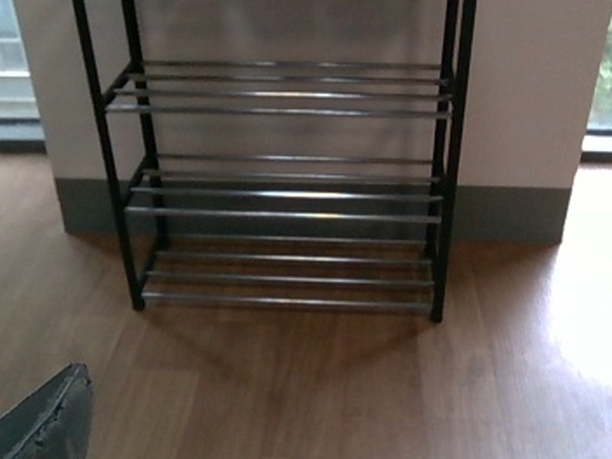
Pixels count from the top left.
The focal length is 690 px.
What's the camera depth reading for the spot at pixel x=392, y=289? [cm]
119.2
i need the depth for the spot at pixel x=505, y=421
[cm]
92.9
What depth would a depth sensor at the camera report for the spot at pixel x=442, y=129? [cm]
118.9
